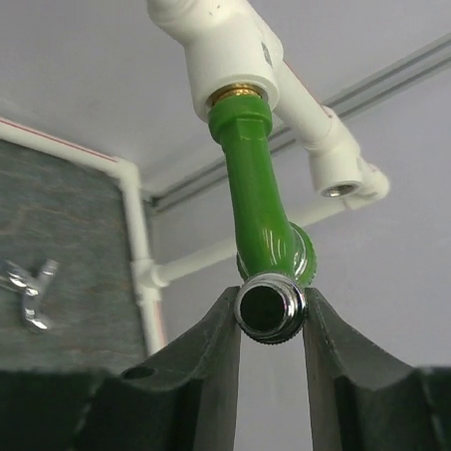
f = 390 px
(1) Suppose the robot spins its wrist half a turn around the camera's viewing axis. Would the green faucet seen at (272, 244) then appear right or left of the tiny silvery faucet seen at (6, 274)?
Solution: Left.
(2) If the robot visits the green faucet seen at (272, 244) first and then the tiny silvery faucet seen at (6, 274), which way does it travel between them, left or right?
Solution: Left.
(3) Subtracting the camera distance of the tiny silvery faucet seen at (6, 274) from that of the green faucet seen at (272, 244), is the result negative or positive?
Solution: Negative.
